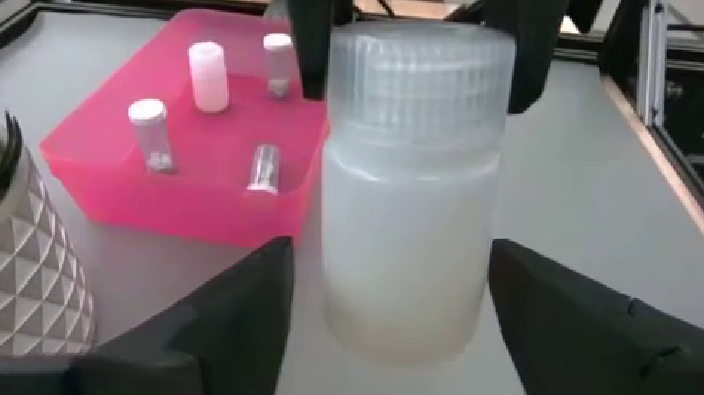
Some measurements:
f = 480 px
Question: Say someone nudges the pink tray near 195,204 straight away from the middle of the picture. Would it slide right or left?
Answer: left

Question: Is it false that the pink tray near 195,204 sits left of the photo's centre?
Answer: no

